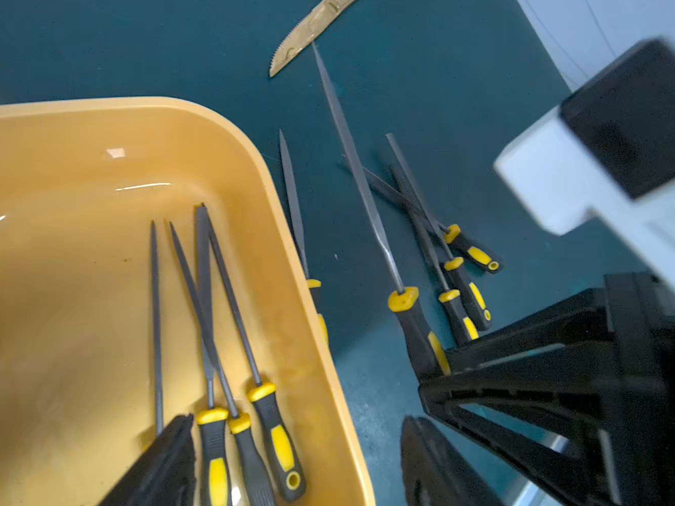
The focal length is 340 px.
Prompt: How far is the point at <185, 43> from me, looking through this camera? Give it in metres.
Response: It's about 0.246 metres away.

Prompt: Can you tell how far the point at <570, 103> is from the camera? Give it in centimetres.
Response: Depth: 9.8 centimetres.

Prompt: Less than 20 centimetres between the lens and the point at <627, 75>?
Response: yes

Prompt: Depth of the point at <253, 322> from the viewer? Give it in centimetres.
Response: Its depth is about 21.6 centimetres.

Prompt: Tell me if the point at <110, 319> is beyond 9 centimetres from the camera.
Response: yes

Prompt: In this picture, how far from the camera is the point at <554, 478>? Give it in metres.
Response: About 0.139 metres from the camera.

